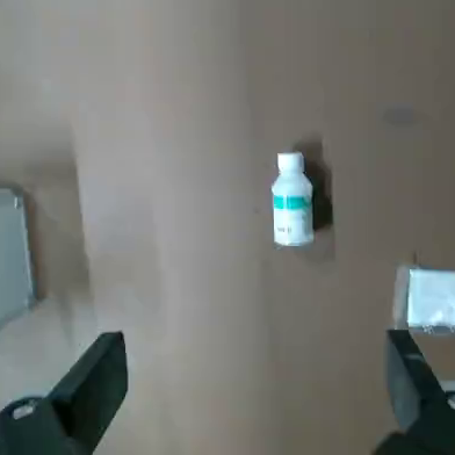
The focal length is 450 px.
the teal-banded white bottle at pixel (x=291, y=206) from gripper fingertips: 334 mm.
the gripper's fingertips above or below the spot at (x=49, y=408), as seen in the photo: Above.
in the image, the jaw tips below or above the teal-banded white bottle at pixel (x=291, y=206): Below.
